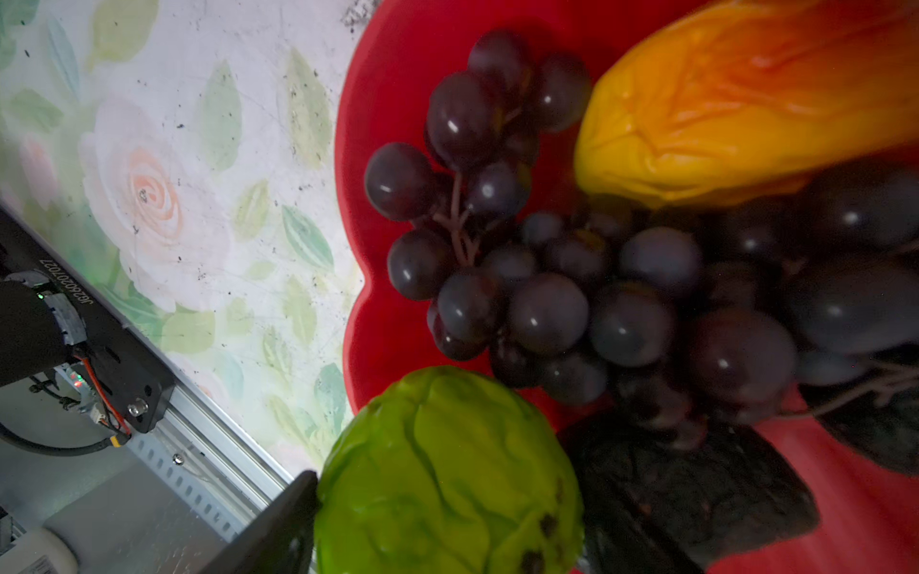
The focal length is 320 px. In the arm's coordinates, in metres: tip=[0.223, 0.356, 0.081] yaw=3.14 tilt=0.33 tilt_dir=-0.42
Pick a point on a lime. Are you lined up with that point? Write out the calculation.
Lime: at (448, 472)
Spot straight below the gripper: (495, 366)
Offset right in the picture ≈ 0.005 m, ignoring height (the point only appears left of the landing spot because of the viewpoint)
Offset up in the picture ≈ 0.025 m, ignoring height (the point only appears below the landing spot because of the viewpoint)
Picture right, in the arm's axes = (cos(yaw), sin(yaw)) = (cos(3.14), sin(3.14)) = (-1.000, 0.002)
Picture up, in the arm's axes = (-sin(yaw), cos(yaw)) = (-0.002, -1.000)
Move = offset right * picture right + offset up * picture up = 0.005 * (-1.000, 0.002) + 0.025 * (-0.002, -1.000) = (-0.005, -0.025) m
Goal = tip + move = (0.223, 0.356) + (-0.005, -0.025) = (0.218, 0.331) m
Length of the move = sqrt((-0.005)^2 + (-0.025)^2) = 0.025 m
Lined up (within 0.02 m)? 0.025 >= 0.02, so no
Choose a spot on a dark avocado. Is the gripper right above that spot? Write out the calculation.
Dark avocado: at (685, 496)
Spot straight below the gripper: (495, 366)
Offset right in the picture ≈ 0.063 m
Offset up in the picture ≈ 0.002 m
Picture right, in the arm's axes = (cos(yaw), sin(yaw)) = (cos(3.14), sin(3.14)) = (-1.000, 0.002)
Picture up, in the arm's axes = (-sin(yaw), cos(yaw)) = (-0.002, -1.000)
Move = offset right * picture right + offset up * picture up = 0.063 * (-1.000, 0.002) + 0.002 * (-0.002, -1.000) = (-0.063, -0.002) m
Goal = tip + move = (0.223, 0.356) + (-0.063, -0.002) = (0.160, 0.354) m
Length of the move = sqrt((-0.063)^2 + (-0.002)^2) = 0.063 m
Lined up (within 0.02 m)? 0.063 >= 0.02, so no
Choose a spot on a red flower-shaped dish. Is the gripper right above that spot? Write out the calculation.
Red flower-shaped dish: at (392, 88)
Spot straight below the gripper: (495, 366)
Offset right in the picture ≈ -0.023 m
Offset up in the picture ≈ 0.100 m
Picture right, in the arm's axes = (cos(yaw), sin(yaw)) = (cos(3.14), sin(3.14)) = (-1.000, 0.002)
Picture up, in the arm's axes = (-sin(yaw), cos(yaw)) = (-0.002, -1.000)
Move = offset right * picture right + offset up * picture up = -0.023 * (-1.000, 0.002) + 0.100 * (-0.002, -1.000) = (0.023, -0.100) m
Goal = tip + move = (0.223, 0.356) + (0.023, -0.100) = (0.246, 0.256) m
Length of the move = sqrt(0.023^2 + (-0.100)^2) = 0.103 m
Lined up (within 0.02 m)? 0.103 >= 0.02, so no
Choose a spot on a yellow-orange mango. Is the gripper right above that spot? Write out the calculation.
Yellow-orange mango: at (722, 110)
Spot straight below the gripper: (495, 366)
Offset right in the picture ≈ 0.051 m
Offset up in the picture ≈ 0.091 m
Picture right, in the arm's axes = (cos(yaw), sin(yaw)) = (cos(3.14), sin(3.14)) = (-1.000, 0.002)
Picture up, in the arm's axes = (-sin(yaw), cos(yaw)) = (-0.002, -1.000)
Move = offset right * picture right + offset up * picture up = 0.051 * (-1.000, 0.002) + 0.091 * (-0.002, -1.000) = (-0.051, -0.091) m
Goal = tip + move = (0.223, 0.356) + (-0.051, -0.091) = (0.172, 0.265) m
Length of the move = sqrt((-0.051)^2 + (-0.091)^2) = 0.104 m
Lined up (within 0.02 m)? 0.104 >= 0.02, so no
